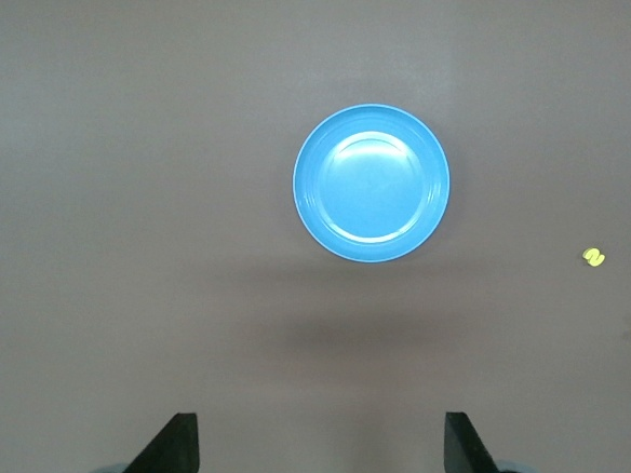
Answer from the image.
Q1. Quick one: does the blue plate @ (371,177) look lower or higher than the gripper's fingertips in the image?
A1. higher

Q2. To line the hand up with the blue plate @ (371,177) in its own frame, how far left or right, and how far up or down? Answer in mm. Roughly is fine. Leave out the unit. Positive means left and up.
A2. -38, 140

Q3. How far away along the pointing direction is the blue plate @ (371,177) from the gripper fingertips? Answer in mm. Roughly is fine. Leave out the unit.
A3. 393

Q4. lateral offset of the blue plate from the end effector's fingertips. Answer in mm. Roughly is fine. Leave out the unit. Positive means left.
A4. -38

